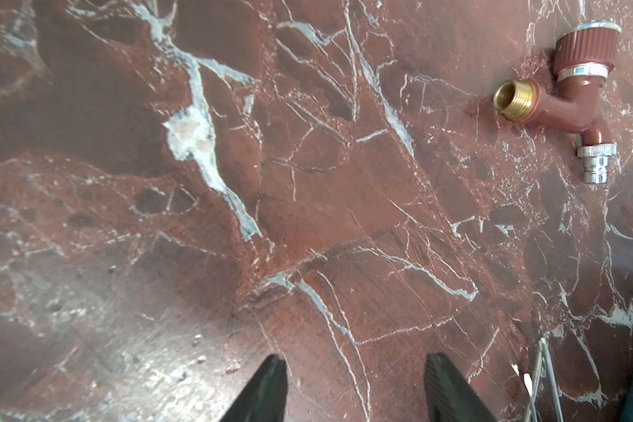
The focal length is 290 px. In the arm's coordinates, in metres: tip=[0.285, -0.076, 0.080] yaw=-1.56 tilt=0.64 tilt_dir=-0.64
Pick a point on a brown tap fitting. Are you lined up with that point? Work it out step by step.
Brown tap fitting: at (572, 93)
Going straight down, the gripper lands at: (302, 302)
Error right in the picture ≈ 0.192 m
Error up in the picture ≈ 0.126 m
Picture right, in the arm's axes = (cos(yaw), sin(yaw)) = (cos(-1.56), sin(-1.56)) = (0.011, -1.000)
Picture up, in the arm's axes = (-sin(yaw), cos(yaw)) = (1.000, 0.011)
Move = error right × picture right + error up × picture up = 0.192 × (0.011, -1.000) + 0.126 × (1.000, 0.011) = (0.128, -0.191) m
New position = tip + move = (0.285, -0.076) + (0.128, -0.191) = (0.413, -0.267) m
Distance to move = √(0.128² + (-0.191)²) = 0.230 m
Lined up (within 0.02 m)? 0.230 ≥ 0.02, so no
